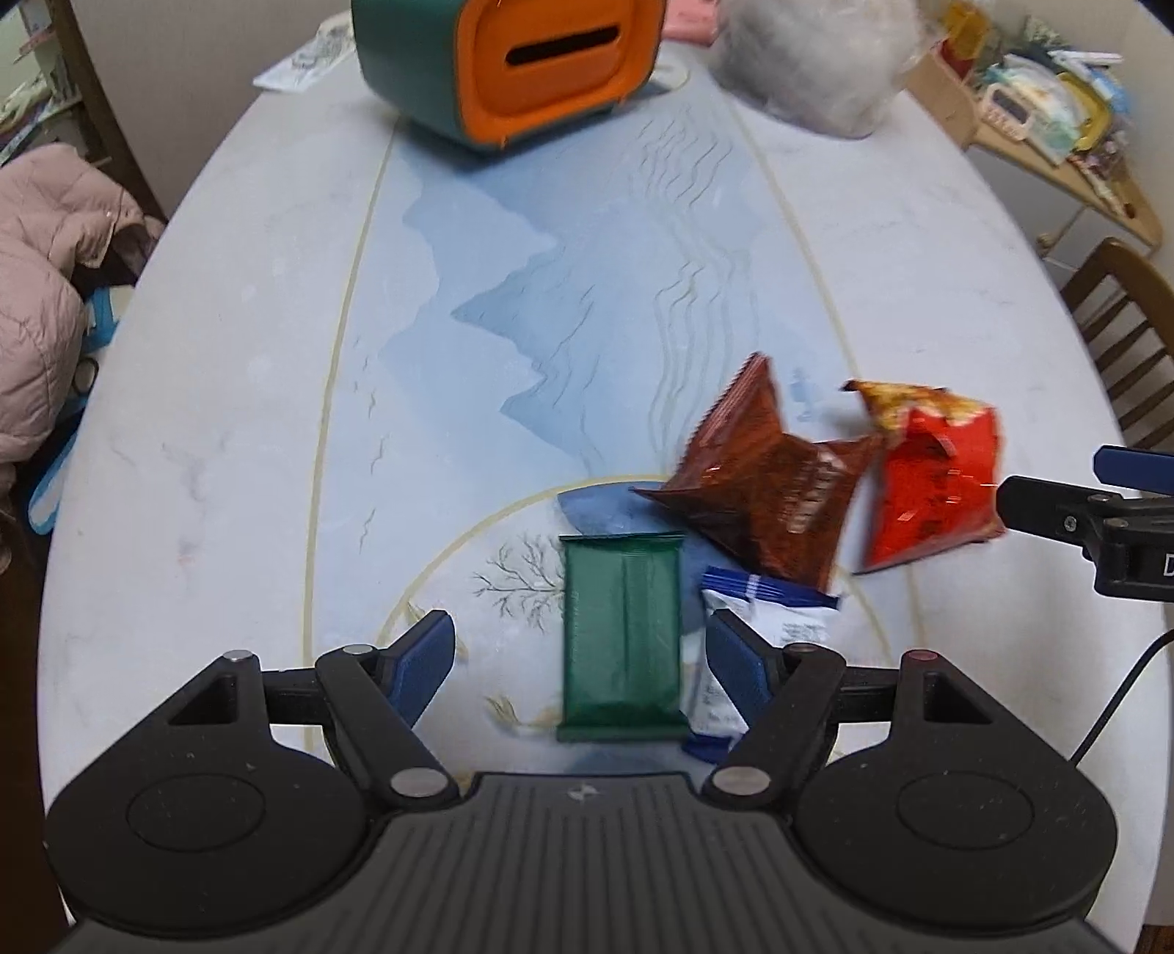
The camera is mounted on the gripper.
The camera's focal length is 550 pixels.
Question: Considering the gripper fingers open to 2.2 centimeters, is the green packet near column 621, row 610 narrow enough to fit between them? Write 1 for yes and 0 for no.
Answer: 0

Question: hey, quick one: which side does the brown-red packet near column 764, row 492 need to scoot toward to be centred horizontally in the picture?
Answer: Left

